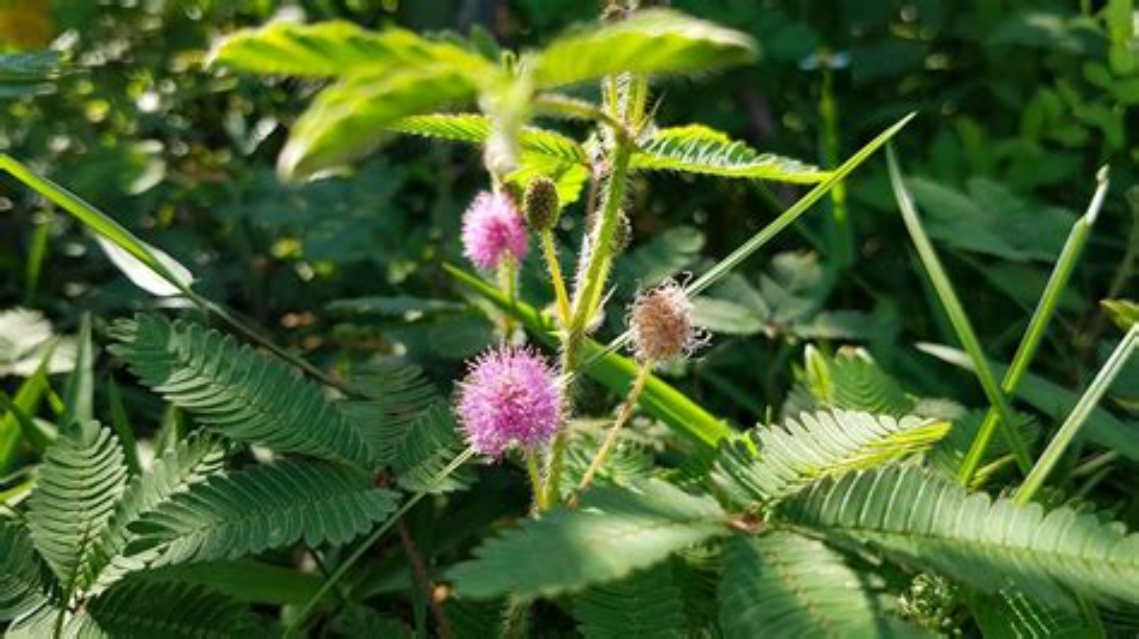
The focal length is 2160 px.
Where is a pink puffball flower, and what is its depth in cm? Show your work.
Position in the image: (510, 402)
Edge pixels: (481, 452), (537, 354)
Apparent size = sqrt((537 - 481)**2 + (452 - 354)**2) = 113 px
Actual size ~ 1.9 cm
Depth = focal length * actual size / apparent size = 2160 * 1.9 / 113 = 36.3 cm
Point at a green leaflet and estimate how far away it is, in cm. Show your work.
Position in the image: (335, 51)
Edge pixels: (215, 49), (491, 66)
Apparent size = sqrt((491 - 215)**2 + (66 - 49)**2) = 277 px
Actual size ~ 3.9 cm
Depth = focal length * actual size / apparent size = 2160 * 3.9 / 277 = 30.4 cm
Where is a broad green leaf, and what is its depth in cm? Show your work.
Position in the image: (592, 541)
Edge pixels: (455, 582), (717, 505)
Apparent size = sqrt((717 - 455)**2 + (582 - 505)**2) = 273 px
Actual size ~ 4.2 cm
Depth = focal length * actual size / apparent size = 2160 * 4.2 / 273 = 33.2 cm
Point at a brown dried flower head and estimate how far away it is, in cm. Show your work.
Position in the image: (664, 325)
Edge pixels: (662, 284), (664, 359)
Apparent size = sqrt((664 - 662)**2 + (359 - 284)**2) = 75 px
Actual size ~ 1.3 cm
Depth = focal length * actual size / apparent size = 2160 * 1.3 / 75 = 37.4 cm
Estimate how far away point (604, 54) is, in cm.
30.9
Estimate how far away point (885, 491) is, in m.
0.357
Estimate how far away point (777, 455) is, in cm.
37.7
